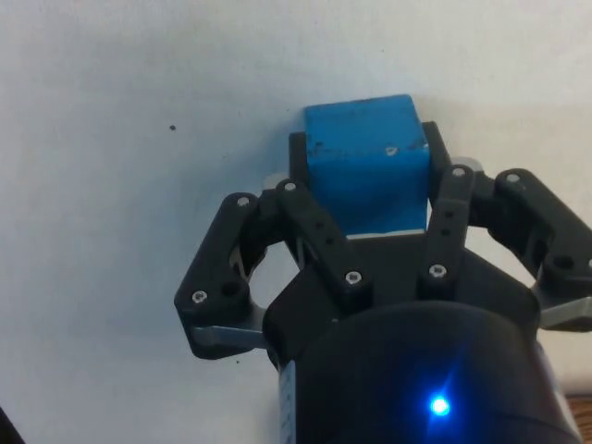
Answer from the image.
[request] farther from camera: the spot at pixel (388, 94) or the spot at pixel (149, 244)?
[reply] the spot at pixel (149, 244)
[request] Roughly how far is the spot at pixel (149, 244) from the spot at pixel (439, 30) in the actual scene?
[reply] 7.4 inches
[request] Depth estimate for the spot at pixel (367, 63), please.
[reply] 9.9 inches
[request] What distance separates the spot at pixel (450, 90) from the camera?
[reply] 10.3 inches
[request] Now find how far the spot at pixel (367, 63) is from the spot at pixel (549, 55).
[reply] 3.2 inches
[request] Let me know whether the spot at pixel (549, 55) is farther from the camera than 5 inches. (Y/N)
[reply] Y
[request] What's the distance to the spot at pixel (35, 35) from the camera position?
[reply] 9.6 inches
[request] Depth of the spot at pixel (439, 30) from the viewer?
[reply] 9.6 inches
